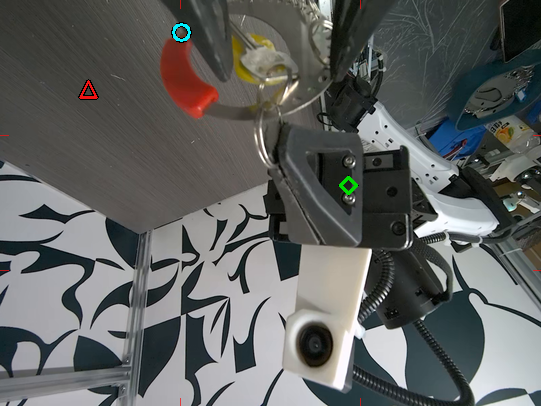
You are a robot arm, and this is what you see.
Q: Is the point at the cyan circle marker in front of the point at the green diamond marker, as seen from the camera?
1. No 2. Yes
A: 1
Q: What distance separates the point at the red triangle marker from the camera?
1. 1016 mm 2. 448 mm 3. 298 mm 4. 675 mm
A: 2
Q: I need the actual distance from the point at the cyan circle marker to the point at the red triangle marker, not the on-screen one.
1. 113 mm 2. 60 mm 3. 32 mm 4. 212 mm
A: 4
